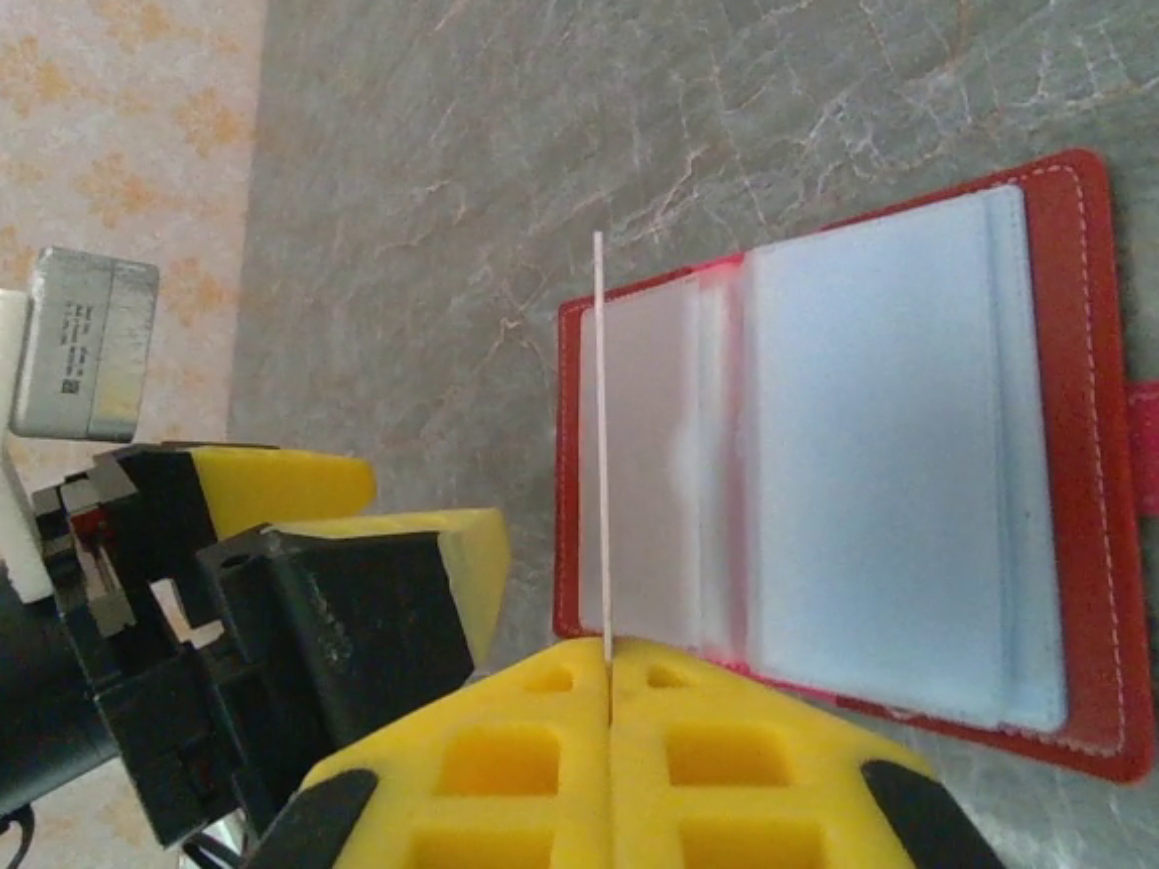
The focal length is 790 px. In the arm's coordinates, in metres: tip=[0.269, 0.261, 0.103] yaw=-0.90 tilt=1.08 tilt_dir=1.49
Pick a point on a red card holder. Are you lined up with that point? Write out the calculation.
Red card holder: pixel (1107, 738)
Spot straight below the gripper: (981, 625)
Gap right in the image ≈ 0.018 m
Gap up in the image ≈ -0.016 m
Image right, in the arm's axes = (cos(yaw), sin(yaw)) = (cos(-0.90), sin(-0.90)) = (0.622, -0.783)
Image up, in the arm's axes = (-sin(yaw), cos(yaw)) = (0.783, 0.622)
Move = gap right × image right + gap up × image up = 0.018 × (0.622, -0.783) + (-0.016) × (0.783, 0.622) = (-0.001, -0.024) m
Goal = tip + move = (0.269, 0.261) + (-0.001, -0.024) = (0.268, 0.237) m
Distance to move = √((-0.001)² + (-0.024)²) = 0.024 m
Lined up (within 0.02 m)? 0.024 ≥ 0.02, so no
